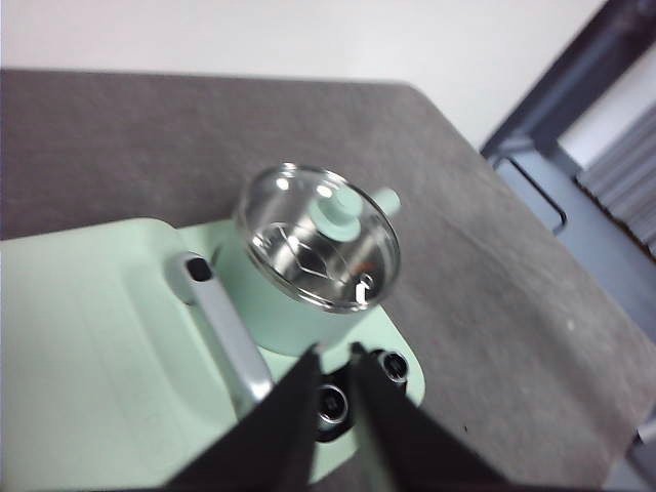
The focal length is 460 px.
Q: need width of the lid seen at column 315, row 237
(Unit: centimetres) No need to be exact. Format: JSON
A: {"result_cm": 15}
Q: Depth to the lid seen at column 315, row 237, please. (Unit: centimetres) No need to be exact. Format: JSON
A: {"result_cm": 40}
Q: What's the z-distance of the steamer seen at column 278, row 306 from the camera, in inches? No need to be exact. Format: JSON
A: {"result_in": 15}
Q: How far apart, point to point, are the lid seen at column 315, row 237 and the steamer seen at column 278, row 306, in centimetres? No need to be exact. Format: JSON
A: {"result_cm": 7}
